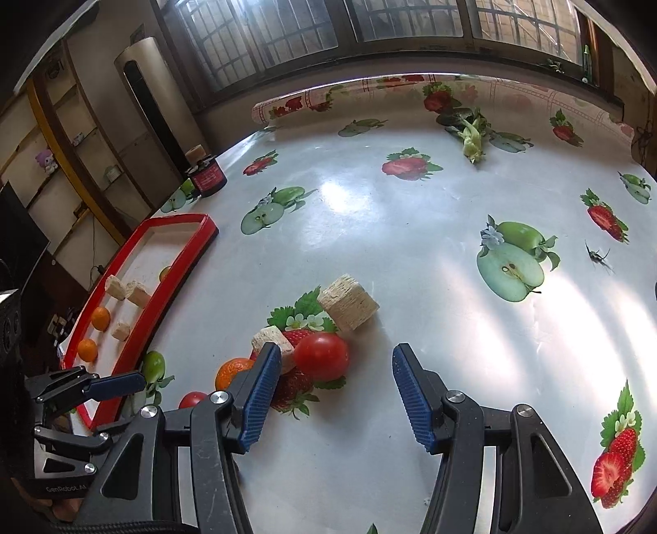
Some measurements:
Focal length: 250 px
[INFO] the point at (403, 272) camera distance: 18.9 cm
[INFO] 3D dist the point at (276, 484) to the point at (397, 291): 15.8 cm
[INFO] the point at (462, 337) depth from viewpoint: 14.7 cm
[INFO] the point at (197, 456) depth value: 4.8 cm
[INFO] deeper object, the point at (397, 291) vs the point at (237, 205): the point at (237, 205)
[INFO] d(the point at (403, 272), the point at (471, 337)): 7.2 cm
